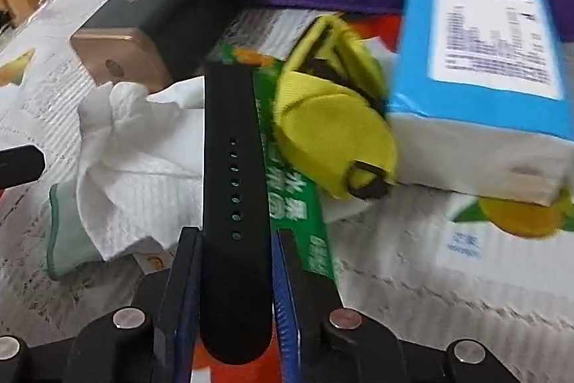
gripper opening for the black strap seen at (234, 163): 0.020 m
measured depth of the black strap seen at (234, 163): 0.138 m
